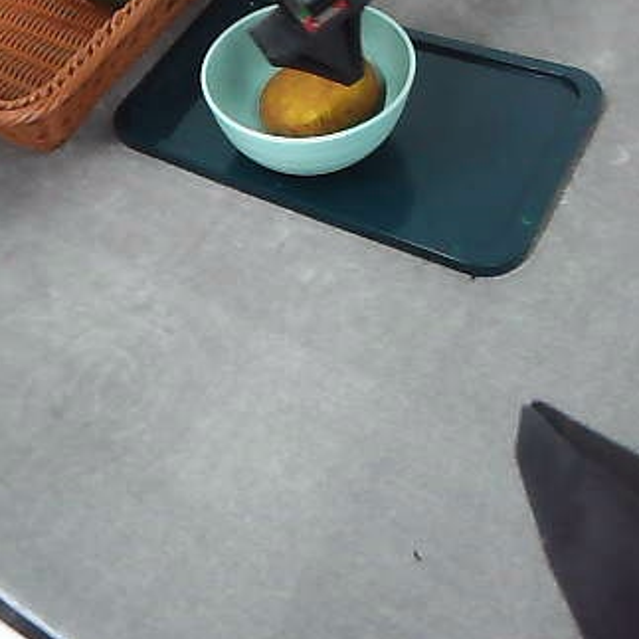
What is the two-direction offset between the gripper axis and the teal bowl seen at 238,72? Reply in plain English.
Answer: Shift 0.029 metres to the right and 0.038 metres down.
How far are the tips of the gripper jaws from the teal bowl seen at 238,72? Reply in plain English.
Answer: It's 0.422 metres.
